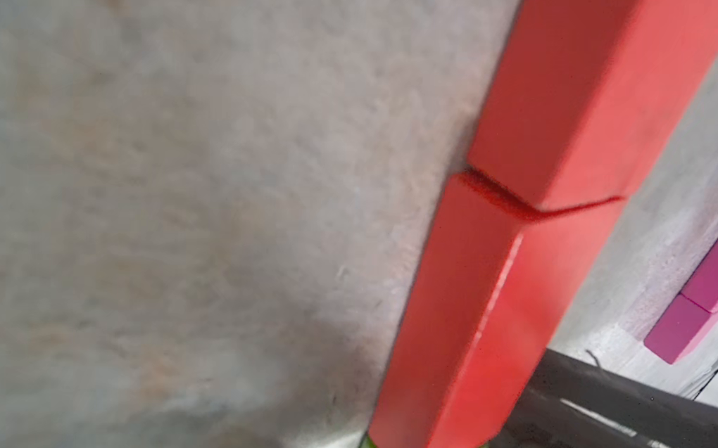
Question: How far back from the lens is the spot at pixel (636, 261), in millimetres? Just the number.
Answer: 148

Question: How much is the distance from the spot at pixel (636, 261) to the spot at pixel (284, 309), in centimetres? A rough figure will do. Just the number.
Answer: 13

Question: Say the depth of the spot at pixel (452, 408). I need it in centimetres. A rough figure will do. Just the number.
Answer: 8

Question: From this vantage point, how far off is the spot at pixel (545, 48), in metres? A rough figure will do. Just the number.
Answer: 0.06

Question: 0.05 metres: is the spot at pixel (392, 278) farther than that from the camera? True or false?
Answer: True

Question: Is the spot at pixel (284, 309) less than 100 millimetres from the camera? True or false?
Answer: True

